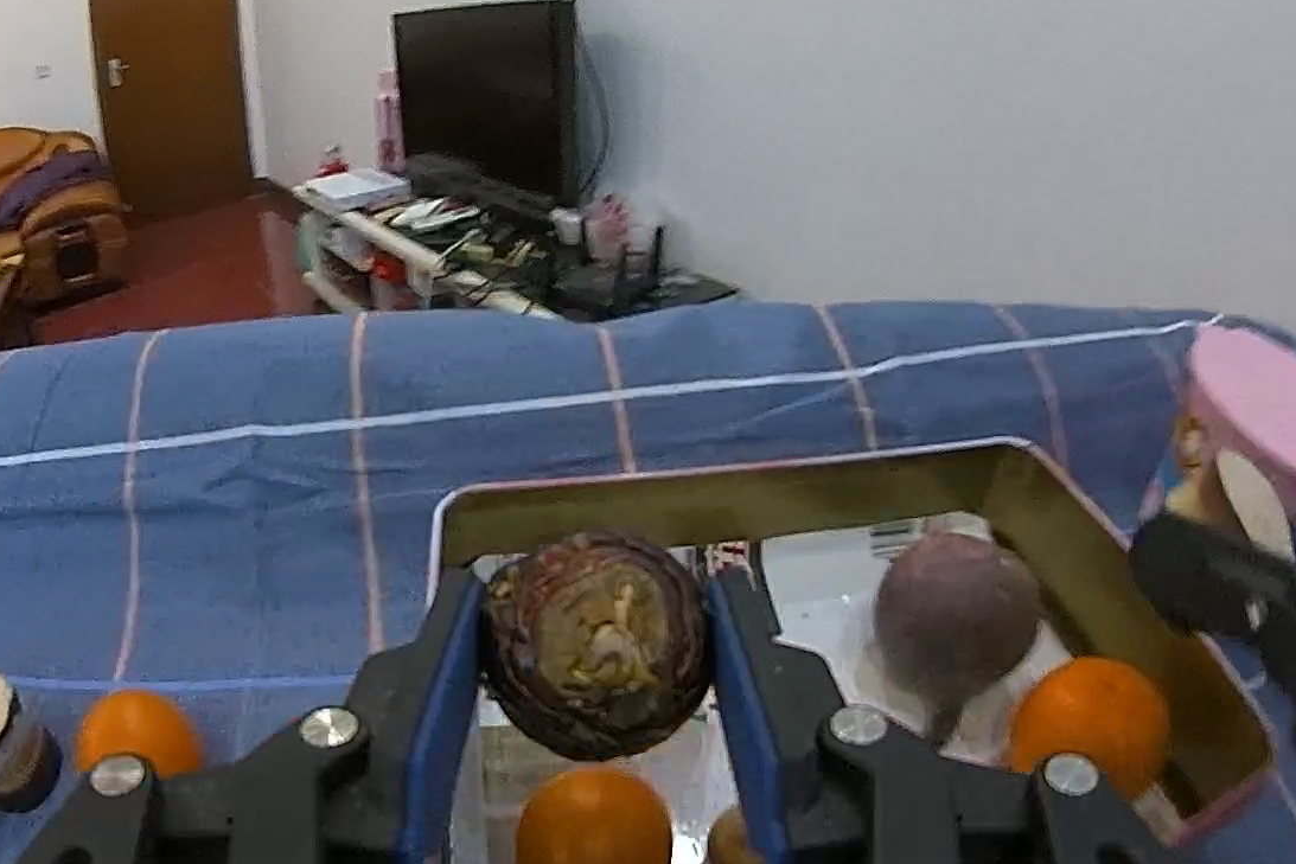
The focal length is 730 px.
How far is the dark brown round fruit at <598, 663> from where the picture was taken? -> 10.0 cm.
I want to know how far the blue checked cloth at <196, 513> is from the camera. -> 22.2 cm, roughly.
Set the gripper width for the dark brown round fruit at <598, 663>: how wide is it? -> roughly 3.5 cm
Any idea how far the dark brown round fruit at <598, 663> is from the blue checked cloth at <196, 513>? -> Roughly 18.4 cm.
